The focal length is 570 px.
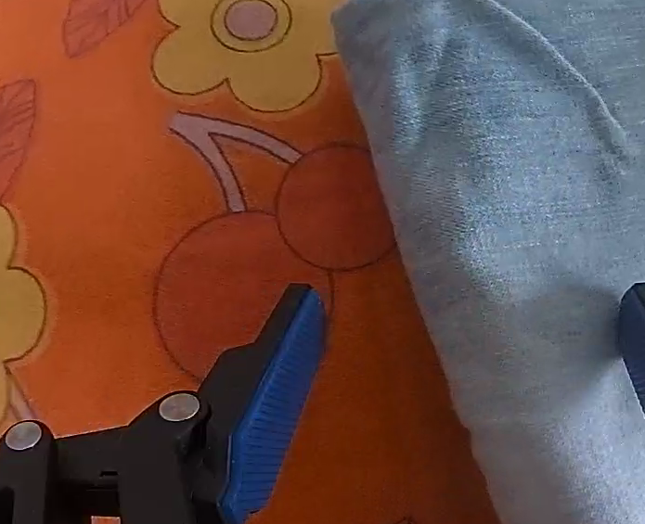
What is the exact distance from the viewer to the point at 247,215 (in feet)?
0.480

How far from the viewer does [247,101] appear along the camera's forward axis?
0.156 m

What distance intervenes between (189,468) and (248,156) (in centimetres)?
9.3

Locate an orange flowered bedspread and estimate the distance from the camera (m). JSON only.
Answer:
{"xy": [20, 49], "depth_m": 0.159}

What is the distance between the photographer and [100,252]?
142 millimetres

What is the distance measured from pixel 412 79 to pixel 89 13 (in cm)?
11.4

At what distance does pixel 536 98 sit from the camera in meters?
0.115

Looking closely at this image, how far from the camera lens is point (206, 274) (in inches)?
5.58

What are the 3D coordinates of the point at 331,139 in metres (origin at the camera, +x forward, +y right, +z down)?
(0.154, 0.002, -0.033)

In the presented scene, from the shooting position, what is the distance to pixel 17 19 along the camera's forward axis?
0.162m

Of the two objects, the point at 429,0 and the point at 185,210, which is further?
the point at 185,210

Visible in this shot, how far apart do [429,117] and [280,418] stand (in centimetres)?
6.8

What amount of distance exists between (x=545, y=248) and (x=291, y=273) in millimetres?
62

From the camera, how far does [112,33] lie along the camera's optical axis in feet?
0.530

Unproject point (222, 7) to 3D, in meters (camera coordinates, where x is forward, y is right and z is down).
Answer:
(0.166, -0.035, -0.077)

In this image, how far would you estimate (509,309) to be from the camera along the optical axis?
0.355 feet
